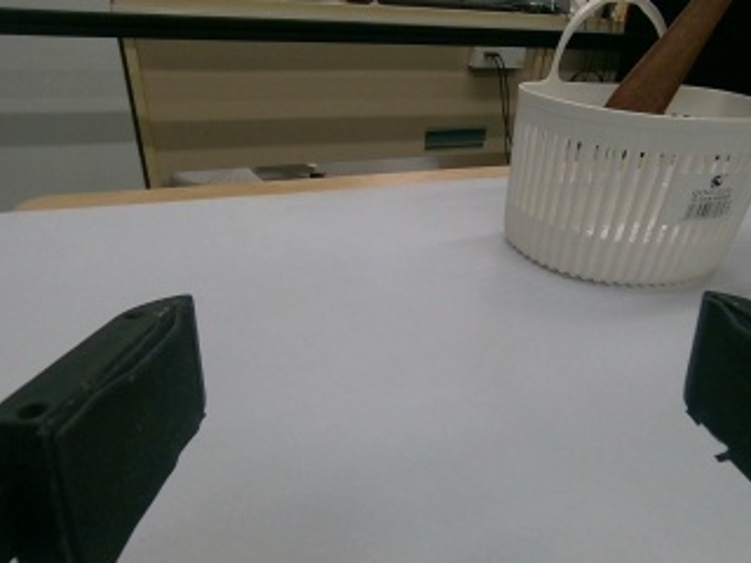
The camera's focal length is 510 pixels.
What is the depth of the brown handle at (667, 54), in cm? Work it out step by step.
Actual size: about 2.7 cm
Edge pixels: (655, 44), (688, 70)
Size in pixels = sqrt((688 - 655)^2 + (70 - 44)^2) = 42 px
Depth = focal length * actual size / size in pixels = 510 * 2.7 / 42 = 32.8 cm
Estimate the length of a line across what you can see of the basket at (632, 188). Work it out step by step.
Actual size: about 15.1 cm
Edge pixels: (519, 98), (736, 230)
Size in pixels = sqrt((736 - 519)^2 + (230 - 98)^2) = 254 px
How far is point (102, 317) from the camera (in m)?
0.251
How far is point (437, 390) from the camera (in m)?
0.218
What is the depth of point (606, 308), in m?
0.285
